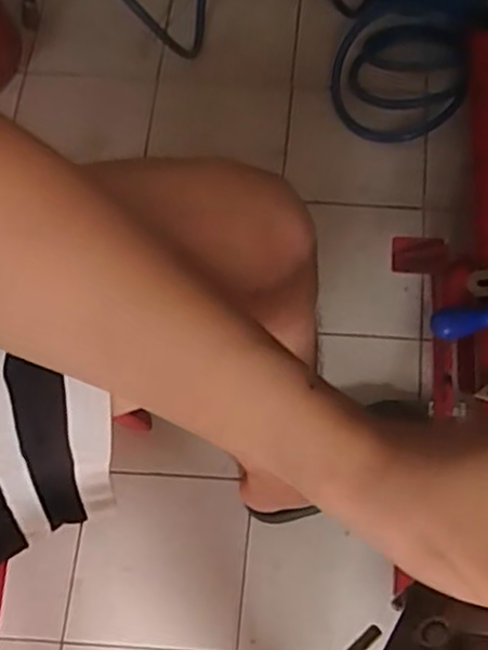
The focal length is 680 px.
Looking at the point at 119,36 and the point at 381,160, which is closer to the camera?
the point at 381,160

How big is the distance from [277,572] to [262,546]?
0.04 m

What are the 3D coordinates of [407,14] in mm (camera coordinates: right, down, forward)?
(230, -421, 980)

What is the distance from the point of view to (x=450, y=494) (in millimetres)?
204

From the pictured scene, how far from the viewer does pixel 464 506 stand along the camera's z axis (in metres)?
0.20

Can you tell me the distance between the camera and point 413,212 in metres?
0.93

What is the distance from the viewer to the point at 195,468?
0.82 meters

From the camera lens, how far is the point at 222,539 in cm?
79.0

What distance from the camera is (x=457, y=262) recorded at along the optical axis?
78.6cm

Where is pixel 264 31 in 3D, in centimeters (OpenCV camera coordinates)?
(3.7, -42.5, 107.4)

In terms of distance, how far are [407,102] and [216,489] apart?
0.58 metres

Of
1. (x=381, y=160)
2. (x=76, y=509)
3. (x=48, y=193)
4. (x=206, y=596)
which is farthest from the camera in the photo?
(x=381, y=160)

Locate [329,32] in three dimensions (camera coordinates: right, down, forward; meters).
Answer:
(0.127, -0.409, 1.025)

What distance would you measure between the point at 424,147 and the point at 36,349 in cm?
77.7

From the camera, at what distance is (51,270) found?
0.28m

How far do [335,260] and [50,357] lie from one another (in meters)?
0.66

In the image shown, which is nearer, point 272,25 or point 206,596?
point 206,596

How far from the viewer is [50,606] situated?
2.534ft

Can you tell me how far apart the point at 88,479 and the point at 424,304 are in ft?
1.84

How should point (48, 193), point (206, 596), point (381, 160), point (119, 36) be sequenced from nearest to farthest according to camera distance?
point (48, 193) → point (206, 596) → point (381, 160) → point (119, 36)

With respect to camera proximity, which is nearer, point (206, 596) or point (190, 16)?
point (206, 596)

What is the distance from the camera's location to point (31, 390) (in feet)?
1.11

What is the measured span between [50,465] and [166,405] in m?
0.16
